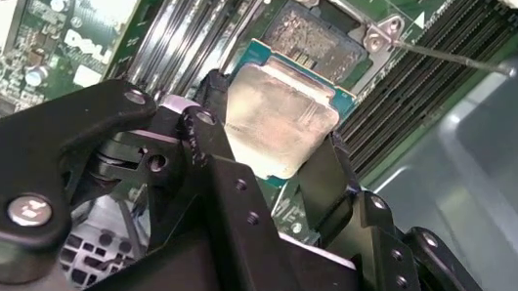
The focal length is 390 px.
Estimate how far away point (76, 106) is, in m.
0.089
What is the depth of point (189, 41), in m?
0.202
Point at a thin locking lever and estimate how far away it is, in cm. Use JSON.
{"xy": [453, 59], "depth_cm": 20.4}
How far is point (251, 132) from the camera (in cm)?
14.8
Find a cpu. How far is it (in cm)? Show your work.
Location: (279, 117)
Edge pixels: (228, 91), (319, 143)
Size in pixels = √((319 − 228)² + (143 − 91)²) = 105 px
Real size ≈ 4.1 cm
Depth = focal length × real size ÷ size in pixels = 390 × 4.1 ÷ 105 = 15.2 cm
